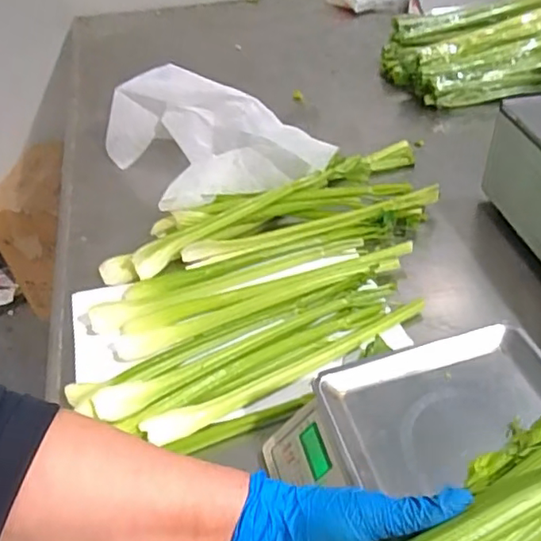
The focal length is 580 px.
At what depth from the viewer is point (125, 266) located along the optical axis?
883 millimetres

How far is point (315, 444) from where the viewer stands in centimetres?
59.5

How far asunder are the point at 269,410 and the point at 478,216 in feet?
1.826

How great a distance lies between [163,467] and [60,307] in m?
0.567

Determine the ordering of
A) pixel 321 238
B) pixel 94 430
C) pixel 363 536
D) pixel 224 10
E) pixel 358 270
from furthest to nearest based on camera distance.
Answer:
pixel 224 10
pixel 321 238
pixel 358 270
pixel 94 430
pixel 363 536

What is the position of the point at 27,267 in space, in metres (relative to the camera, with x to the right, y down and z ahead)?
(-0.714, -0.001, 1.806)

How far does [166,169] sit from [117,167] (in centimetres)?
9.3

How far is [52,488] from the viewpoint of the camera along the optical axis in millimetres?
333

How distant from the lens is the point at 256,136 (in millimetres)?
970

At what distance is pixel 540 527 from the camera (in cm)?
32.9

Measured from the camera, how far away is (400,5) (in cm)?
155.4

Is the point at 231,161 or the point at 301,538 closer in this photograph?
the point at 301,538

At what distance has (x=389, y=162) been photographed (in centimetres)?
108.0

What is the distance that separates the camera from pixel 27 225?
1716 millimetres

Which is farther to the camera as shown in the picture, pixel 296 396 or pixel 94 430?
pixel 296 396

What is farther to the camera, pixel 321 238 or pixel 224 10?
pixel 224 10

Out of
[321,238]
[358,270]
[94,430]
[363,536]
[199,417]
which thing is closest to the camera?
[363,536]

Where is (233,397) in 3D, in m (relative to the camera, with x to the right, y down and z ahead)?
(-0.044, 0.155, 0.697)

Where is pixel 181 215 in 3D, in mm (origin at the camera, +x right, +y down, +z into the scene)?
(-137, -83, 940)

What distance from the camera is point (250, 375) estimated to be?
0.718 m

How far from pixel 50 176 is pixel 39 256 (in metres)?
0.280

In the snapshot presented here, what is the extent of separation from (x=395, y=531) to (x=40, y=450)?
0.213m

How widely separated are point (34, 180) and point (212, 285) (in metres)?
0.968
